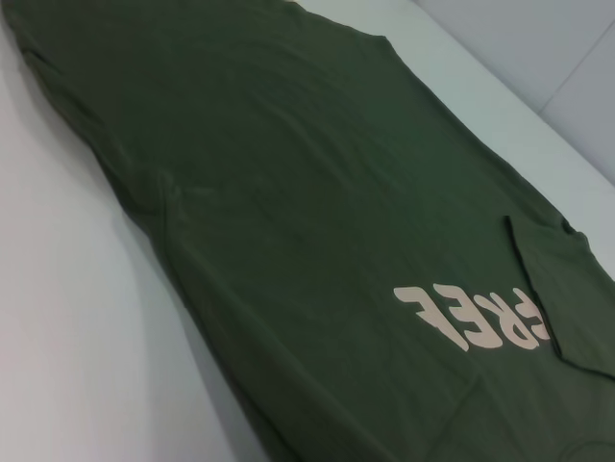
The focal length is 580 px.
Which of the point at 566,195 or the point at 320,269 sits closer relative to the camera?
the point at 320,269

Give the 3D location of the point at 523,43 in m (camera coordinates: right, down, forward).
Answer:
(0.387, -0.333, 1.033)

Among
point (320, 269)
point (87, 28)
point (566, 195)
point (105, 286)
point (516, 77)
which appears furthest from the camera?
point (516, 77)

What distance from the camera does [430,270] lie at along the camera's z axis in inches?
16.26

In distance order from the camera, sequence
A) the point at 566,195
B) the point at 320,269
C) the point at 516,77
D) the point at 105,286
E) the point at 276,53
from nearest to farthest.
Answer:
the point at 105,286, the point at 320,269, the point at 276,53, the point at 566,195, the point at 516,77

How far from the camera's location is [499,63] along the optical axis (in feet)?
3.499

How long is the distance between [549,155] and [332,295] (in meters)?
0.601

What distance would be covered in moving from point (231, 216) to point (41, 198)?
10.4 cm

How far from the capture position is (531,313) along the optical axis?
43.9cm

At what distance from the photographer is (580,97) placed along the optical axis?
0.950 m

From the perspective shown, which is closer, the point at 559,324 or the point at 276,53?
the point at 559,324

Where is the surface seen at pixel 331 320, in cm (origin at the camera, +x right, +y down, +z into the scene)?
(1.6, 4.7, 31.9)

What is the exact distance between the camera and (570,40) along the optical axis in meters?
0.970

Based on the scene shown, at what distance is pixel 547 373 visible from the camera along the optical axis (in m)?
0.388

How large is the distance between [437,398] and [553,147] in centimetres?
66.5

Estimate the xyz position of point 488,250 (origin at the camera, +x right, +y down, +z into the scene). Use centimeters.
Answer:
(15.4, 1.3, 48.3)

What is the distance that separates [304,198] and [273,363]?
0.530 feet

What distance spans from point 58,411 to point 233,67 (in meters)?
0.362

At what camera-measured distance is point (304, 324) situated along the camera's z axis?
305mm

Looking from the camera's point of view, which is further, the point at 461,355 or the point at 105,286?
the point at 461,355

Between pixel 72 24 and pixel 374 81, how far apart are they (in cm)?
35.4

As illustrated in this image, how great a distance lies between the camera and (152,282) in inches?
10.97

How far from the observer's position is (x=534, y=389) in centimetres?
36.8
